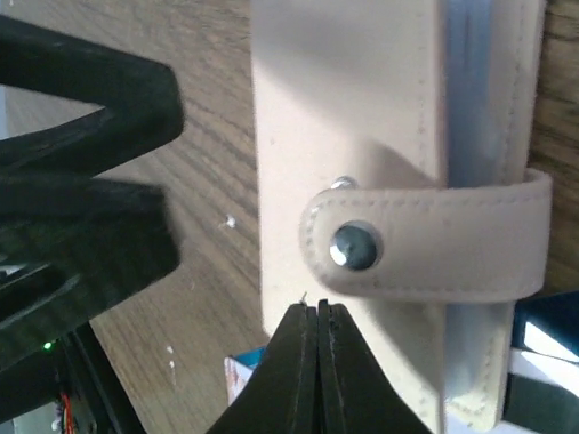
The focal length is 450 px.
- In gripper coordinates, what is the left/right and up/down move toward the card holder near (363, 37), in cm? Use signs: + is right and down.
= [0.9, -5.7]
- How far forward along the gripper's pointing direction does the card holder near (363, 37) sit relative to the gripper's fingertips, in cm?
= 2.3
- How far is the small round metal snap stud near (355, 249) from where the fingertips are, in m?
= 0.023
